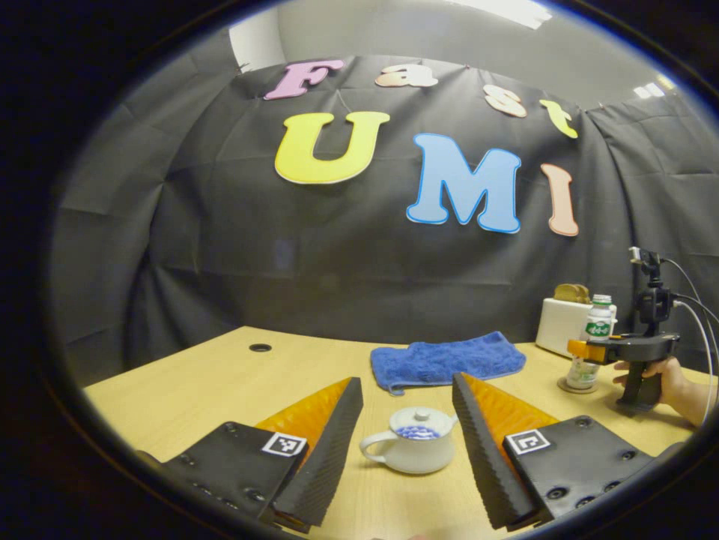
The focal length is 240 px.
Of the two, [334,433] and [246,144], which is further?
[246,144]

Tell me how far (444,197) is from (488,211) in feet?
0.46

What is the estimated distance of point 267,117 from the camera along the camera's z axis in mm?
625

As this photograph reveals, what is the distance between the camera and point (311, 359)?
0.52 meters

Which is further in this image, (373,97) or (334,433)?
(373,97)

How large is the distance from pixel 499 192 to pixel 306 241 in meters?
0.58

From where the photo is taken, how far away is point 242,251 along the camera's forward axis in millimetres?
643

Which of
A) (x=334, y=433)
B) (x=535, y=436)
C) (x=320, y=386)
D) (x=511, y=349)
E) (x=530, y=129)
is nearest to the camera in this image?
(x=535, y=436)

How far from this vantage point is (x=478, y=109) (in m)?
0.59

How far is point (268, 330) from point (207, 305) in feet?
0.75

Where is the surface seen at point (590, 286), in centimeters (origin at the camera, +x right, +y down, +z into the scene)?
(83.9, 6.5, 58.5)

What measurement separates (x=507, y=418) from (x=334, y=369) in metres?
0.45

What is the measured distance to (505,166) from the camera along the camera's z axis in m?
0.59

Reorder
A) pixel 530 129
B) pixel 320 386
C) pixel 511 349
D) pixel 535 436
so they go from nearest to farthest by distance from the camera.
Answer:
pixel 535 436, pixel 320 386, pixel 511 349, pixel 530 129

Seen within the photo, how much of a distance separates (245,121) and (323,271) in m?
0.69

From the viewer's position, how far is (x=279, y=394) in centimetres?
34.6

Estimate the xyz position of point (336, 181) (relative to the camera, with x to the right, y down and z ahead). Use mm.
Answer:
(-70, -270, 616)

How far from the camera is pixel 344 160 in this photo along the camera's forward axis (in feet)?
2.01

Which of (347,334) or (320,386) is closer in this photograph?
(320,386)

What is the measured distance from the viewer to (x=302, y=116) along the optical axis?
622mm

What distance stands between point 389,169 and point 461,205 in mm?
228

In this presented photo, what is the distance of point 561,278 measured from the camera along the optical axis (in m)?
0.60

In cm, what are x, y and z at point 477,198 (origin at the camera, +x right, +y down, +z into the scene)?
(32.5, -23.5, 60.1)
